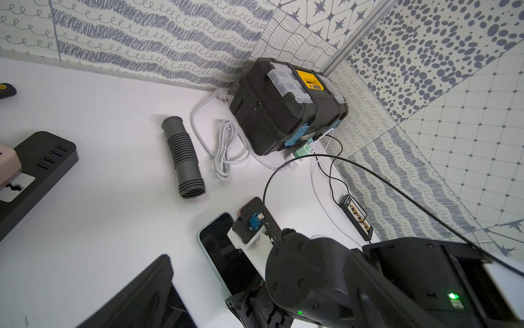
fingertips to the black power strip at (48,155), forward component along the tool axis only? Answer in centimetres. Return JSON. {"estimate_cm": 16}
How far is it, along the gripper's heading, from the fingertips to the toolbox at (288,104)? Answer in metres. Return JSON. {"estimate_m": 0.38}
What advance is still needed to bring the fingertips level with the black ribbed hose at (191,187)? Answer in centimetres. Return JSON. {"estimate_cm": 21}
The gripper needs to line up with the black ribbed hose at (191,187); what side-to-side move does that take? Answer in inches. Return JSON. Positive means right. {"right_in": -5}
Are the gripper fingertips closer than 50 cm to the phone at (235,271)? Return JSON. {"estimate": true}
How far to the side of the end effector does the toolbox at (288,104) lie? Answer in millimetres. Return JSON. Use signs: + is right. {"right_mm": 70}
